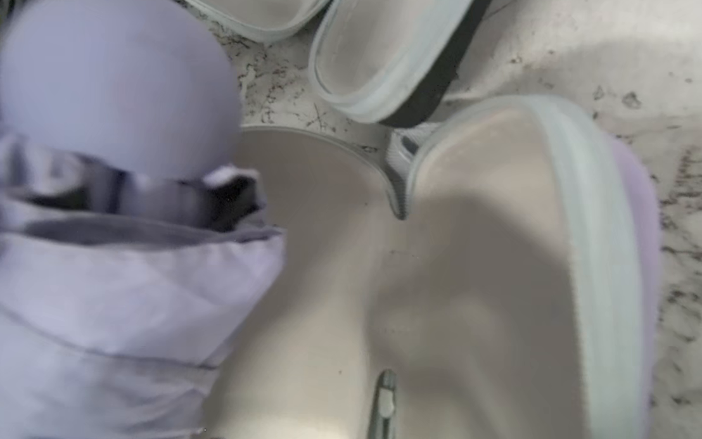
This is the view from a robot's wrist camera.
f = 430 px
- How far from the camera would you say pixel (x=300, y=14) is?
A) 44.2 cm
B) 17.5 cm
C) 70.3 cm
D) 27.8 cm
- B) 17.5 cm
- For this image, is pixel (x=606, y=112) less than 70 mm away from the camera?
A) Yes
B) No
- B) No
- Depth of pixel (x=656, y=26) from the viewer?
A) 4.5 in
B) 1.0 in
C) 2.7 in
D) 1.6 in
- A) 4.5 in
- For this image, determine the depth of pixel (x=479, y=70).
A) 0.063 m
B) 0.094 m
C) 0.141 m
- C) 0.141 m
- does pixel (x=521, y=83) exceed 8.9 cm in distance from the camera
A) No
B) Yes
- B) Yes
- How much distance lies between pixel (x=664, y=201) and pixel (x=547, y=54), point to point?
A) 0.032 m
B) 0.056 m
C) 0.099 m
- B) 0.056 m
